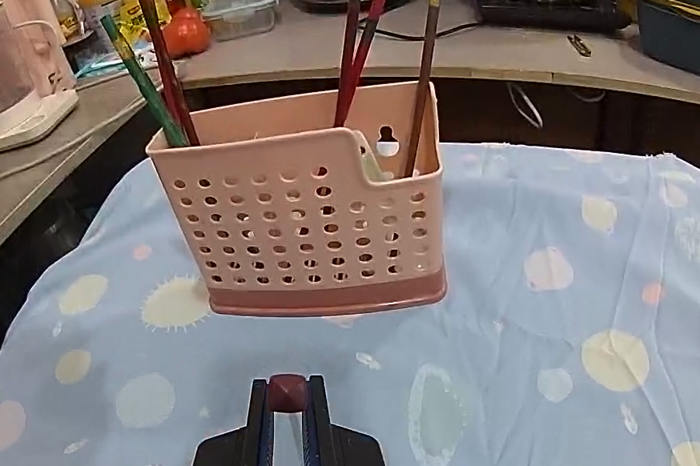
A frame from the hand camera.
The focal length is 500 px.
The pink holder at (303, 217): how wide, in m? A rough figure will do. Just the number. 0.18
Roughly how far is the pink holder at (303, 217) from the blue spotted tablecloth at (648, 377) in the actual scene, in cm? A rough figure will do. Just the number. 25
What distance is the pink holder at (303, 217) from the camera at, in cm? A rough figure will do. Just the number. 32
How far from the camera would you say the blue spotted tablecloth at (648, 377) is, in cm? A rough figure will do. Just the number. 26
